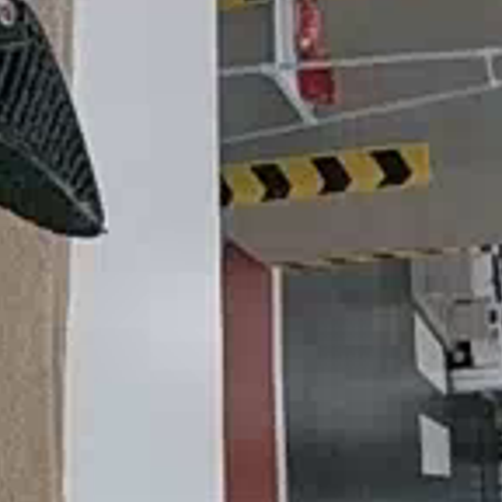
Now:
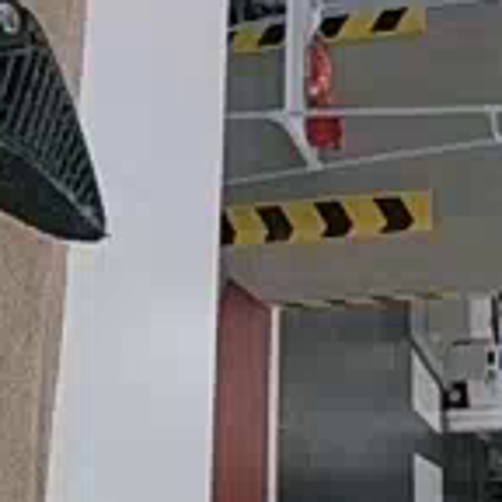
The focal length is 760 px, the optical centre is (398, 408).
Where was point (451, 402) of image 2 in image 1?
[455, 362]
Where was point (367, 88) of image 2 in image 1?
[359, 38]
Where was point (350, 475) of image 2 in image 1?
[357, 437]
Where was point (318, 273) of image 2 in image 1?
[318, 231]
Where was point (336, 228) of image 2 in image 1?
[334, 184]
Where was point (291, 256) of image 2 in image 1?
[289, 214]
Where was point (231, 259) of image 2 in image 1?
[230, 221]
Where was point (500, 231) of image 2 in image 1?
[499, 180]
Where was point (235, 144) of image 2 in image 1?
[228, 104]
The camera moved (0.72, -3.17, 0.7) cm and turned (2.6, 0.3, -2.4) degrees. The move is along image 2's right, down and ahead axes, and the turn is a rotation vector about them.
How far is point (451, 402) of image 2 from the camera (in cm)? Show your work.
In image 1: (455, 362)
Lens distortion: small
Without the rotation = (455, 362) rotated by (-2.6, -0.3, 2.4) degrees = (452, 399)
Shift in y = 399 - 402 = -3 px, too small to triangulate
Depth ≈ 928.4 cm
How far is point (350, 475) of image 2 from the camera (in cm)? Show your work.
In image 1: (357, 437)
Lens distortion: small
Without the rotation = (357, 437) rotated by (-2.6, -0.3, 2.4) degrees = (351, 470)
Shift in y = 470 - 475 = -5 px, too small to triangulate
Depth ≈ 455.5 cm
